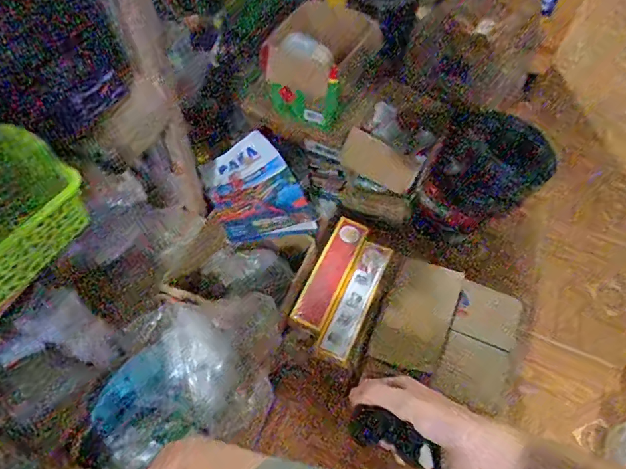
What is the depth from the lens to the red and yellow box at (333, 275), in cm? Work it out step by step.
Edge pixels: (358, 222), (303, 327)
Physical span across the line of sight ≈ 27.0 cm
Span in the image = √((358 − 303)² + (327 − 222)²) = 119 px
Focal length ≈ 460 px
Distance from the camera = focal length × physical span ÷ span in the image = 460 × 27.0 ÷ 119 = 104.4 cm
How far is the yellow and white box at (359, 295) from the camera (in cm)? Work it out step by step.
Edge pixels: (383, 246), (329, 358)
Physical span across the line of sight ≈ 27.2 cm
Span in the image = √((383 − 329)² + (358 − 246)²) = 124 px
Distance from the camera = focal length × physical span ÷ span in the image = 460 × 27.2 ÷ 124 = 100.9 cm
